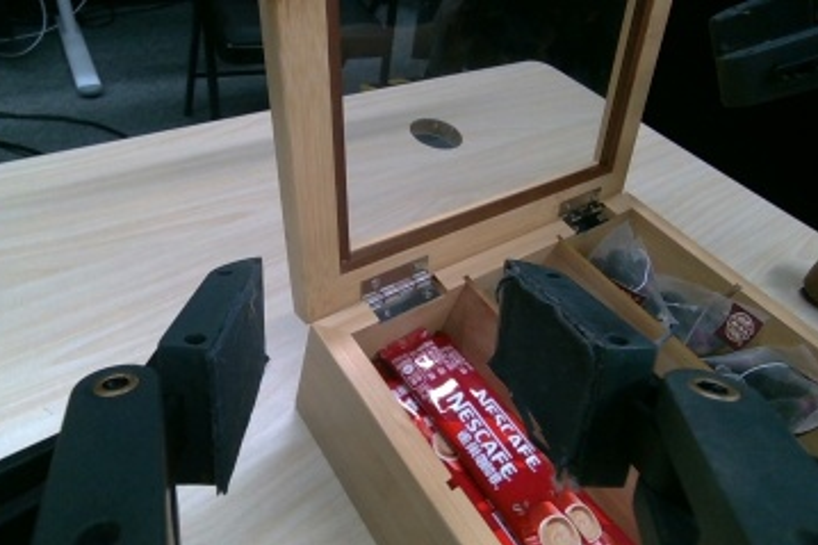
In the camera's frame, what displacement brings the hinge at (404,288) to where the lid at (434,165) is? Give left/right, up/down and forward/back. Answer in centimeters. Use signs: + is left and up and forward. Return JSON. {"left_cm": -1.3, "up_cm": 5.5, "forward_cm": -0.3}
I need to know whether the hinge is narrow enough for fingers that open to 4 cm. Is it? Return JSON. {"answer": true}
